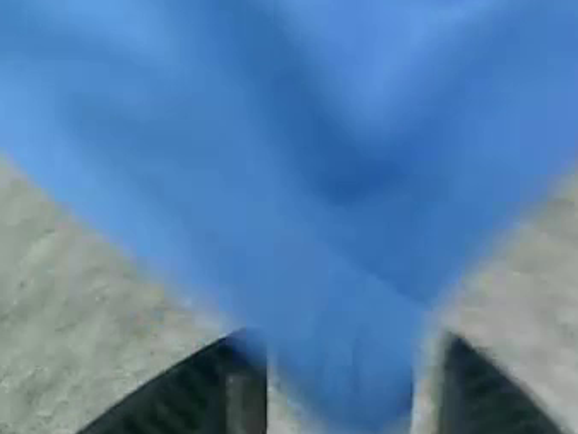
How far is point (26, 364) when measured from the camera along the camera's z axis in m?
0.21

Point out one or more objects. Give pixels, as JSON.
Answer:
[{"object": "blue shirt", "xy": [318, 76]}]

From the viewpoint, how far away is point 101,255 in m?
0.20

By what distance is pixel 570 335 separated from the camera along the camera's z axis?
21.5cm

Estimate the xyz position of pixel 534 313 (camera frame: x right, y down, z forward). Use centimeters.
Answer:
(6.7, 2.6, 21.1)

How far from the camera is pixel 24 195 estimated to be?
0.19 metres

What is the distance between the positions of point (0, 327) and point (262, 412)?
0.358 ft

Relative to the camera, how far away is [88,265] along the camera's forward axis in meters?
0.20

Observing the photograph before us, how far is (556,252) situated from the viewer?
20.4 centimetres

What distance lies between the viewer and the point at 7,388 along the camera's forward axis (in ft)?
0.70

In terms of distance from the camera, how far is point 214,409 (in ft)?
0.37

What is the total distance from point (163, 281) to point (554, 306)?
0.11 metres

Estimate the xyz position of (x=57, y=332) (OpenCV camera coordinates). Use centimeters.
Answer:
(-6.2, 3.1, 20.7)
